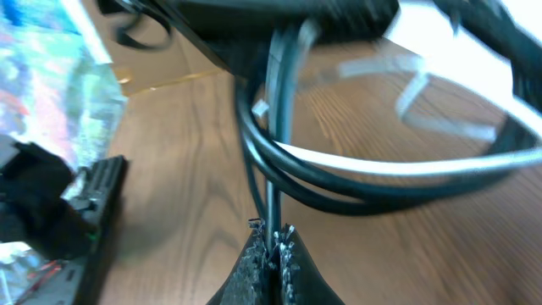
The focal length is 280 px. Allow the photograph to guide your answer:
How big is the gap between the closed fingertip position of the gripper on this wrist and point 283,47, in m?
0.076

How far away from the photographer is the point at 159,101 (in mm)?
758

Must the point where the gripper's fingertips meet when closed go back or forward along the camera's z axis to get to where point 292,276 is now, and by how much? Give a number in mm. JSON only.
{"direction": "back", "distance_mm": 29}

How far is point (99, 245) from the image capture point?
0.383 meters

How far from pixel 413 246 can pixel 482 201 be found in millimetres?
121

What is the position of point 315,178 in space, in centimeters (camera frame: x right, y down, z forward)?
(1.6, 0.9, 9.2)

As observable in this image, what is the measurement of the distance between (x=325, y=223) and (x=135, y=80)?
723 mm

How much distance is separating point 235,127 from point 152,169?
0.603 feet

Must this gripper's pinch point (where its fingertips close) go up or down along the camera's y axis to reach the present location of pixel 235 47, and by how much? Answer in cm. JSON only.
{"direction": "up", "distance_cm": 8.0}

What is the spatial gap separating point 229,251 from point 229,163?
0.585 ft

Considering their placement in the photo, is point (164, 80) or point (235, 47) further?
point (164, 80)

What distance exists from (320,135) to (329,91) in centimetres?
16.9

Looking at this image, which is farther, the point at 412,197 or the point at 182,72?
the point at 182,72

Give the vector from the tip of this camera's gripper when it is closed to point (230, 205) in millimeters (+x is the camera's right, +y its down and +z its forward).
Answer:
(-57, 48, 325)

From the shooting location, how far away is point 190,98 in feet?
2.425

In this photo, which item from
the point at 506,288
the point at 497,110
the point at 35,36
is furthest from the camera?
the point at 35,36

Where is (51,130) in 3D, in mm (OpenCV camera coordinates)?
(-682, -65, 855)

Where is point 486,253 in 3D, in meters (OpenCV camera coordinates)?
(0.242, 0.114, 0.302)

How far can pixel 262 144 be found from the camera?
0.099m

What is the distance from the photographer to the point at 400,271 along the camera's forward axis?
303 millimetres

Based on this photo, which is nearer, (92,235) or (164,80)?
(92,235)

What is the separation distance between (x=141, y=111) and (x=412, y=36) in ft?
2.461

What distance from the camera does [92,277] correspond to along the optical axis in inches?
13.87

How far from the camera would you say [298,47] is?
104 mm

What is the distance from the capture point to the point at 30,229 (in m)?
0.309

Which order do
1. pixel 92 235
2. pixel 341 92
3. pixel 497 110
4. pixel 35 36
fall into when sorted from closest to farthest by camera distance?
pixel 92 235, pixel 497 110, pixel 341 92, pixel 35 36

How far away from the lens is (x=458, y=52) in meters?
0.589
